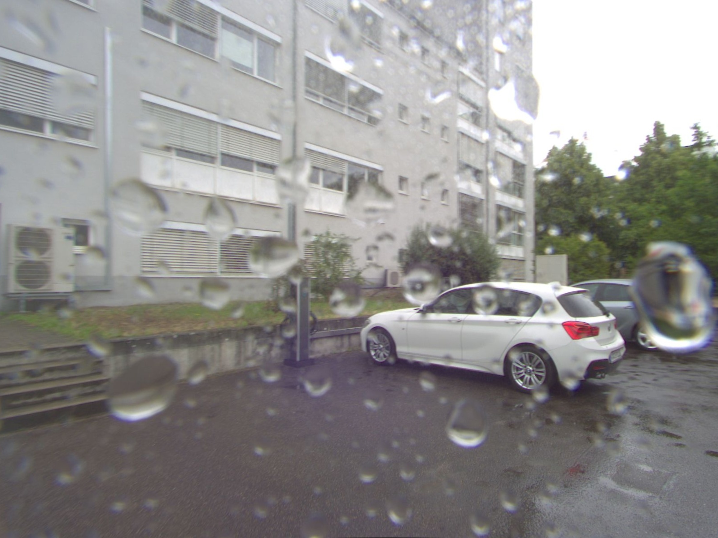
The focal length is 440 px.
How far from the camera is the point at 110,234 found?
35.5 ft

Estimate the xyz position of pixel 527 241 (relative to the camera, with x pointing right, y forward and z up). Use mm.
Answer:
(11494, 29354, 1813)

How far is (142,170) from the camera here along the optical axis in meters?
11.6

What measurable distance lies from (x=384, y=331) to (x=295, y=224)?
807 cm

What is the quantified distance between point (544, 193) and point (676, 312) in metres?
32.2

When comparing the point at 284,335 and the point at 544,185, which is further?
the point at 544,185

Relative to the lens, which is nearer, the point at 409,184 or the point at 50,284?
the point at 50,284

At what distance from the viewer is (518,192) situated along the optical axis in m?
30.7

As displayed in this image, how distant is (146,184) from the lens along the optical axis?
11.7m

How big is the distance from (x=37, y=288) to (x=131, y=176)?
333cm

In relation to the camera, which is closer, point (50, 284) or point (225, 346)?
point (225, 346)

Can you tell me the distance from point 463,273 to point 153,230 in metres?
8.97

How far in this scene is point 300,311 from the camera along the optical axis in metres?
7.45

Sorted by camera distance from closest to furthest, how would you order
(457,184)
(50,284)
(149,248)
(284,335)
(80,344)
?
1. (80,344)
2. (284,335)
3. (50,284)
4. (149,248)
5. (457,184)

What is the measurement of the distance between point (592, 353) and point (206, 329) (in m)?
5.47

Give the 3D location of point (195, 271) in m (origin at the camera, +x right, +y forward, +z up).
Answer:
(-4.49, 12.51, -0.06)

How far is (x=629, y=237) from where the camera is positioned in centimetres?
3361

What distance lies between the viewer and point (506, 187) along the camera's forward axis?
27.7 metres

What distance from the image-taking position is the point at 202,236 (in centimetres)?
1268

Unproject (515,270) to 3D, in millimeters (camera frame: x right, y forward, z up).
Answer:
(10051, 27691, -94)

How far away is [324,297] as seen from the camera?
1344cm

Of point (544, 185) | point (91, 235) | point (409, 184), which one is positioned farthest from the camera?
point (544, 185)

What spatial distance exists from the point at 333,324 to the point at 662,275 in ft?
64.4
